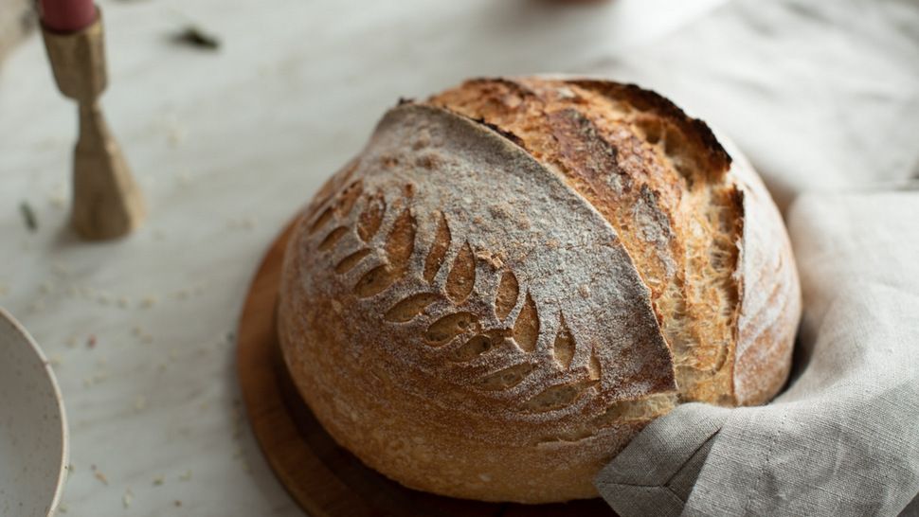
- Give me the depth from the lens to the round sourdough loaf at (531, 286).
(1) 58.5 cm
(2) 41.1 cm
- 1
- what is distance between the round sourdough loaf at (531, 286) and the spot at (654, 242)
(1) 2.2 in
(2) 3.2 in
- 1
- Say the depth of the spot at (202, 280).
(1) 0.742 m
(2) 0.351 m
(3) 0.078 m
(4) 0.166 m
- 1
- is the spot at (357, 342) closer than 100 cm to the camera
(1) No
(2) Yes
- 2
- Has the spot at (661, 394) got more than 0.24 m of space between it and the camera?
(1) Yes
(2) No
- 1
